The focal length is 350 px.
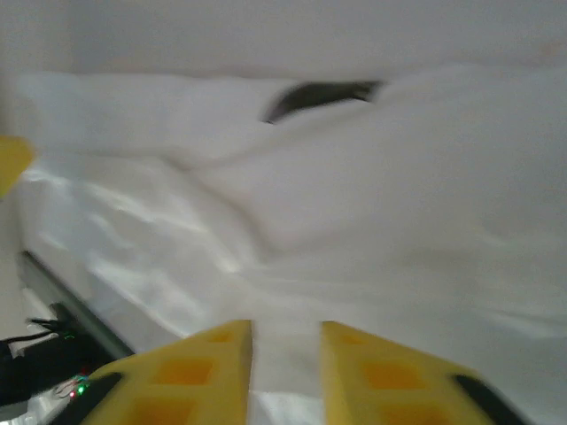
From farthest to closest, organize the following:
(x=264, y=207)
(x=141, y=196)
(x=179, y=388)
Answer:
(x=141, y=196) → (x=264, y=207) → (x=179, y=388)

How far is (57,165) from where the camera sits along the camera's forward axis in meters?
0.423

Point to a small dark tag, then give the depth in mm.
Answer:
(319,93), 159 mm

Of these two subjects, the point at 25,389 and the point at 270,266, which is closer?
the point at 270,266

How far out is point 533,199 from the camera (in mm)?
111

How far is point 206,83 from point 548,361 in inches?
8.23

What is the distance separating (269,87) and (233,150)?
44mm

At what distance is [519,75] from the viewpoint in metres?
0.109

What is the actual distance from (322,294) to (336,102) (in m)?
0.093

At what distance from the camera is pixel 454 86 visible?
0.122 m

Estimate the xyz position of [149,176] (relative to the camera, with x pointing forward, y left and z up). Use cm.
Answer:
(27.3, 10.4, 2.8)

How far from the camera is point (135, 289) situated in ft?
1.074

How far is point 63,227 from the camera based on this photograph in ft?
1.463

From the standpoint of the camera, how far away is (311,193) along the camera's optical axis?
6.74 inches

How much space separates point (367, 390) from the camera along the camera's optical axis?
0.065 m

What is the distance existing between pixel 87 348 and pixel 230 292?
0.333m

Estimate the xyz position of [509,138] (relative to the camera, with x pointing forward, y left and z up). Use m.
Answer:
(0.113, -0.075, 0.024)

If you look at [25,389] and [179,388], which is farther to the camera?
[25,389]
